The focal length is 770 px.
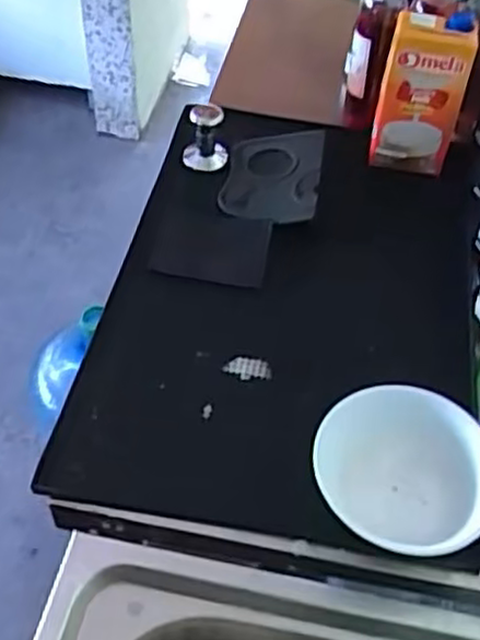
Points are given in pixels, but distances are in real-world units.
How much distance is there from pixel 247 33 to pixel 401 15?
0.600m

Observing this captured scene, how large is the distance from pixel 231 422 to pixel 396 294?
234 mm

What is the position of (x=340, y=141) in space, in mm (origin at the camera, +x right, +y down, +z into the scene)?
(137, -243, 1023)

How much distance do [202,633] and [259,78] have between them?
1149 mm

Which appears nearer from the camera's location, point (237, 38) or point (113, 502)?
point (113, 502)

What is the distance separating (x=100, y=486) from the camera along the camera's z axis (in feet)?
2.341

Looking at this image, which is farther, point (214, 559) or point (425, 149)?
point (425, 149)

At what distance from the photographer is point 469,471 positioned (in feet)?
2.235

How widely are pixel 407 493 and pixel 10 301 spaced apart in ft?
4.707

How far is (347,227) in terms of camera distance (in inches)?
35.14

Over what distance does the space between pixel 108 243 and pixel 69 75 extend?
0.665 metres

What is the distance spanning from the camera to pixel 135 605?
68.1 centimetres

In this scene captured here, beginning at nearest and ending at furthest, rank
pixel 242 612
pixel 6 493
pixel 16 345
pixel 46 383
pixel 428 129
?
pixel 242 612
pixel 428 129
pixel 46 383
pixel 6 493
pixel 16 345

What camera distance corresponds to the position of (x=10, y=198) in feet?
7.006

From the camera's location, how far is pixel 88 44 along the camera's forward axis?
217.6 cm

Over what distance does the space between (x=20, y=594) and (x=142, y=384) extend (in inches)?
35.44

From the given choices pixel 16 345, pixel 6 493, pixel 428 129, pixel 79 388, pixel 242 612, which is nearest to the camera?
pixel 242 612

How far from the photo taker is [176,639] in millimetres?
700

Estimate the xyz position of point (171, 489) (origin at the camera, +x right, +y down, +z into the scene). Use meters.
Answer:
(-0.063, 0.156, 0.719)

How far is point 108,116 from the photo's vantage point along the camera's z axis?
2.352 meters

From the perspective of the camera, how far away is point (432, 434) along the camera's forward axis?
2.286ft

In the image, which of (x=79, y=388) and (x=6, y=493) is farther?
(x=6, y=493)

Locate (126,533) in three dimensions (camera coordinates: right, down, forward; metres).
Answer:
(-0.102, 0.191, 0.706)
